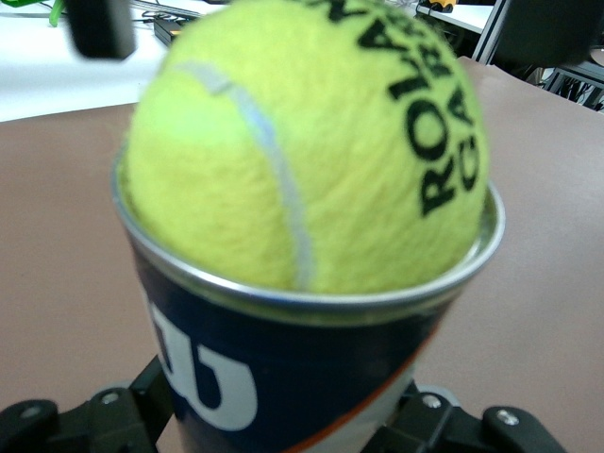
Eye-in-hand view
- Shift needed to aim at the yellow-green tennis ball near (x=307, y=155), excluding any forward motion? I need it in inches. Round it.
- Right 0 inches, up 3 inches.
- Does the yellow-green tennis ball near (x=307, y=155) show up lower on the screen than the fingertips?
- No.
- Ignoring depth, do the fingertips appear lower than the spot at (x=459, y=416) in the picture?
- No.
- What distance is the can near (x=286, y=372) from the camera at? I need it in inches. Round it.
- 3 inches.
